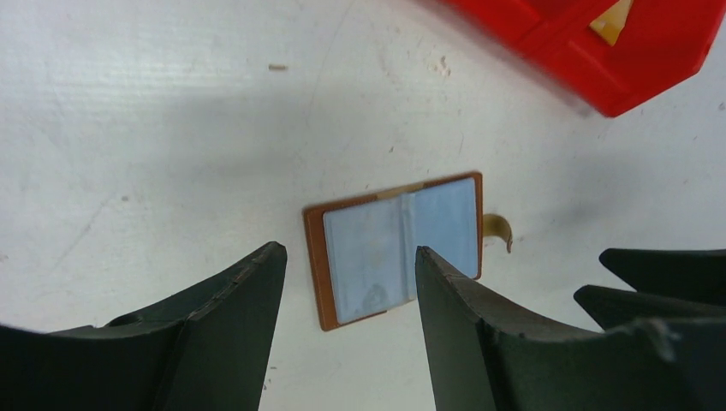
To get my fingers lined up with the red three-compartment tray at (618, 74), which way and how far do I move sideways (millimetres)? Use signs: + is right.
+216
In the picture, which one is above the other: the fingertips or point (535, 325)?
the fingertips
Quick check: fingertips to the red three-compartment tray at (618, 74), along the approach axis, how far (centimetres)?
19.9
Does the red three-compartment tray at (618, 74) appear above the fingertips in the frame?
yes
